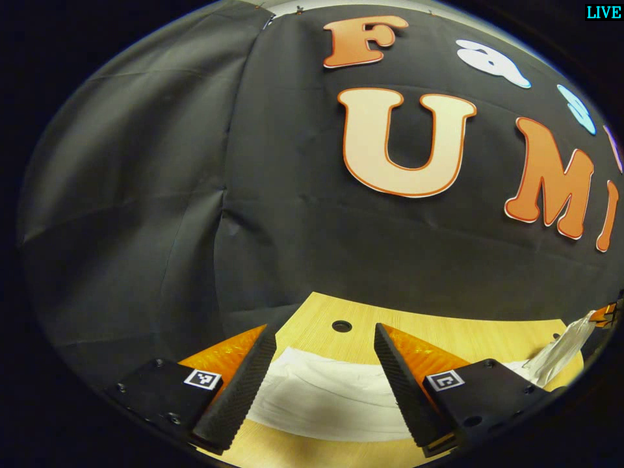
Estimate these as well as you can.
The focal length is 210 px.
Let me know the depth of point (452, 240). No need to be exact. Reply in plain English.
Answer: 415 mm or so.
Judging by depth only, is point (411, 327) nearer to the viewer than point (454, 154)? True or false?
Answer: False.
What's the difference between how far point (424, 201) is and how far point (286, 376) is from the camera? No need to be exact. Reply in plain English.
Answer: Something like 92 mm.
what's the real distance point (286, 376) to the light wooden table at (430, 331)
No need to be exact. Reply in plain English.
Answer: About 387 mm.
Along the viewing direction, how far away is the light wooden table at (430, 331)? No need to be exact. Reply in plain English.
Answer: 432 mm.
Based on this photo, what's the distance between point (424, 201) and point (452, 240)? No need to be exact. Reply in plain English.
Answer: Around 130 mm, point to point.
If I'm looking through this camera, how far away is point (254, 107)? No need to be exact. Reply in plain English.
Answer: Somewhere near 443 mm.
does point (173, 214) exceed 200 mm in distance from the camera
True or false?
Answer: True.
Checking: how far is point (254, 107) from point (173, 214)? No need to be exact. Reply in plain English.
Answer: 372 mm or so.
